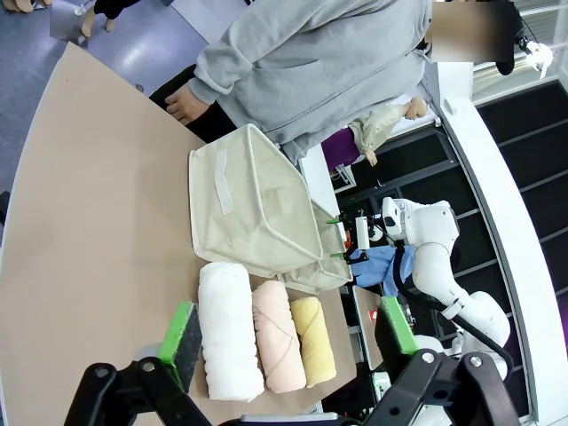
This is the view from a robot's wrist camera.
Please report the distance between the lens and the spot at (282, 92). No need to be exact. 0.68 m
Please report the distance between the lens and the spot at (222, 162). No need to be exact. 0.54 m
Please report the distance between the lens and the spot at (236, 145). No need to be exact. 0.55 m
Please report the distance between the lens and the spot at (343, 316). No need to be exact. 1.21 m
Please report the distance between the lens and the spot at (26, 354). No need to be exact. 0.21 m
